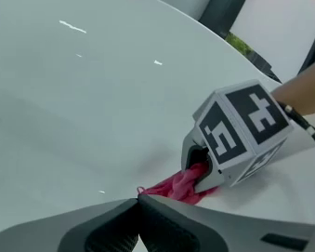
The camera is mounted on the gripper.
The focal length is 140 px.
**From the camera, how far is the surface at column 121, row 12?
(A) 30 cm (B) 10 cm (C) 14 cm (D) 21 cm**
(D)

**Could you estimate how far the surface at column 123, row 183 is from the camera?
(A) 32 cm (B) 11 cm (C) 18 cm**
(A)

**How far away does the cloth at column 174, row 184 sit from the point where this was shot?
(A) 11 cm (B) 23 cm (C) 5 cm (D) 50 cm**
(B)

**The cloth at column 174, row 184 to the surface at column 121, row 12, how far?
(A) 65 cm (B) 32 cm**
(B)

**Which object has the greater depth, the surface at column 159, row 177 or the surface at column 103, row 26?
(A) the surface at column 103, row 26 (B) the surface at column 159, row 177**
(B)

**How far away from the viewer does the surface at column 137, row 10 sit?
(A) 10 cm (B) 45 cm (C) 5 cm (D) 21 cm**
(D)

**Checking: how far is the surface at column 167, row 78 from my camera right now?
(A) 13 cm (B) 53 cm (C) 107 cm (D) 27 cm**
(D)

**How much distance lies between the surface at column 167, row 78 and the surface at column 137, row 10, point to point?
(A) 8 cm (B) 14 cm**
(B)

